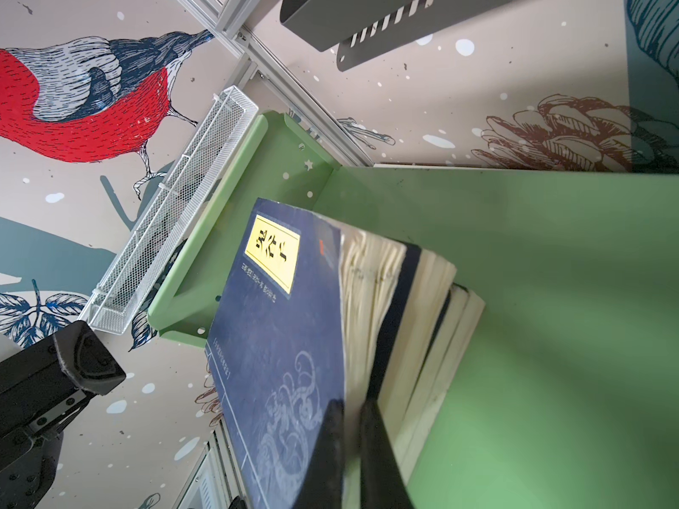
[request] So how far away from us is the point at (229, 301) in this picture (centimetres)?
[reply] about 23.5 centimetres
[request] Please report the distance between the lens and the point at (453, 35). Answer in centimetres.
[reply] about 34.3 centimetres
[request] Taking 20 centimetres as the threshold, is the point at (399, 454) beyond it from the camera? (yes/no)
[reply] no
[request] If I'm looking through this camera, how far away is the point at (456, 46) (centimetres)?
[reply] about 35.3 centimetres
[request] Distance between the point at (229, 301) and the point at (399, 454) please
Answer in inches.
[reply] about 6.6 inches
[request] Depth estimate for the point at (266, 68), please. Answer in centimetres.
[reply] about 59.1 centimetres
